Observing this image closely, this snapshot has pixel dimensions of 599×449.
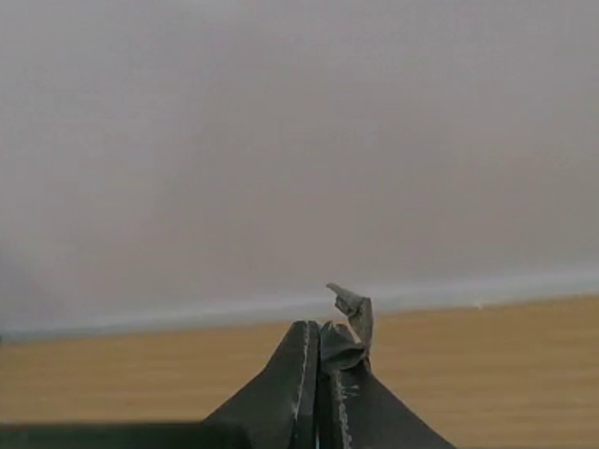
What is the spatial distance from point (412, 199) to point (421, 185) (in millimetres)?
22

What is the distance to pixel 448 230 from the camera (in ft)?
2.32

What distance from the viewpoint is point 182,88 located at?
661 mm

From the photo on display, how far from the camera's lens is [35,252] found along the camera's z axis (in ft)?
2.90

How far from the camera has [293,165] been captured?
2.277 feet

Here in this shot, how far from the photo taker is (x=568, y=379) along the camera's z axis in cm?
60.8

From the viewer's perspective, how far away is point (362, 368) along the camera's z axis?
0.366 feet

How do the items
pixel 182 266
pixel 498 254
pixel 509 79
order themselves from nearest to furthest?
1. pixel 509 79
2. pixel 498 254
3. pixel 182 266

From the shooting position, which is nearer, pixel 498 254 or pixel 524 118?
pixel 524 118

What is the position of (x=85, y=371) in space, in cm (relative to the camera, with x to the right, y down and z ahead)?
(-30.8, 21.3, 88.4)

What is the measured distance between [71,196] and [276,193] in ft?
0.90

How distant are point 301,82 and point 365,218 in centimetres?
18.0

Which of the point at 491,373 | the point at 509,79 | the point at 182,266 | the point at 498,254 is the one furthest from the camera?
the point at 182,266

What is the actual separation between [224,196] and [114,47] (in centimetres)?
20.1

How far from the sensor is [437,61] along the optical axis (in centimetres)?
58.5

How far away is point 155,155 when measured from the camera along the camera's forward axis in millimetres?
725

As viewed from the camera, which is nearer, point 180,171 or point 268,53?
point 268,53

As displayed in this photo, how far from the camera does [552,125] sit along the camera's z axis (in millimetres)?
602

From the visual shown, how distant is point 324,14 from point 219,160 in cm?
21.2

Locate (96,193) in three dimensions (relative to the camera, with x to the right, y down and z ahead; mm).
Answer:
(-253, -38, 783)

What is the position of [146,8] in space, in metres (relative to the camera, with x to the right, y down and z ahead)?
(-0.147, -0.207, 0.612)

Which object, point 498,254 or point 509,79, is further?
point 498,254

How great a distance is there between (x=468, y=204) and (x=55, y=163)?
49.5cm
